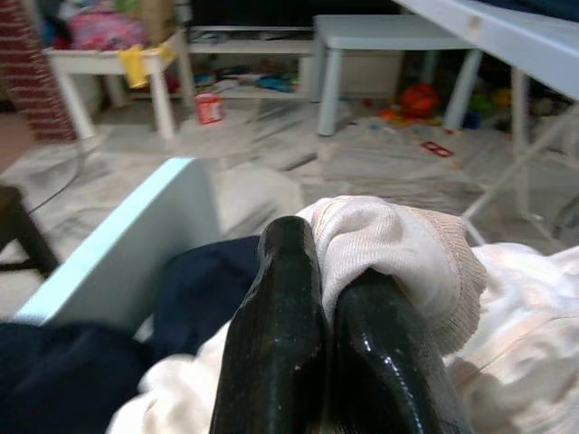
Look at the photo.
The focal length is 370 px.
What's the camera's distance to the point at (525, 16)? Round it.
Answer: It's about 21 inches away.
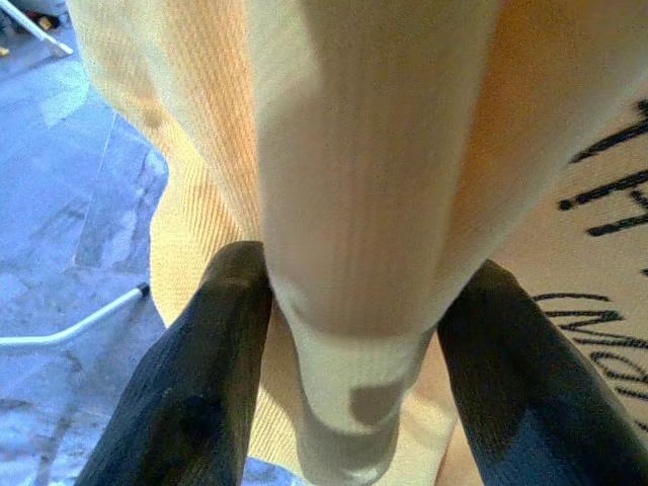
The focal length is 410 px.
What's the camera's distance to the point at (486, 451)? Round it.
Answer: It's about 3 inches away.
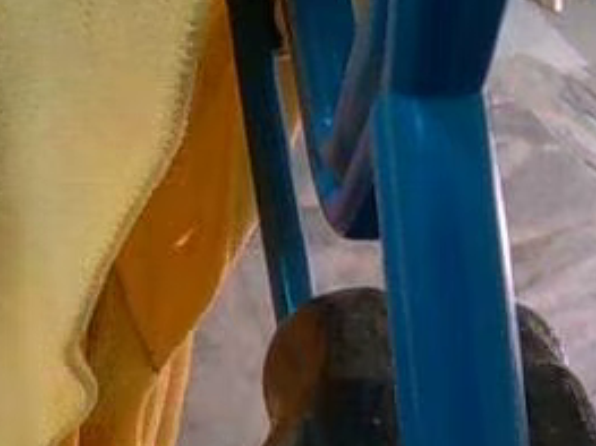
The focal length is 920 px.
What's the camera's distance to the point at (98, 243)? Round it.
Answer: It's about 5 inches away.
